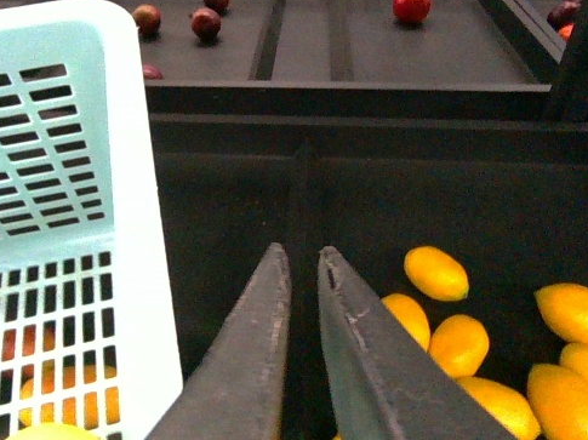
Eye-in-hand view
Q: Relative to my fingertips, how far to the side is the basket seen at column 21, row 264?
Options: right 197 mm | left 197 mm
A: left 197 mm
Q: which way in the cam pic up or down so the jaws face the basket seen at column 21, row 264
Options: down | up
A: down
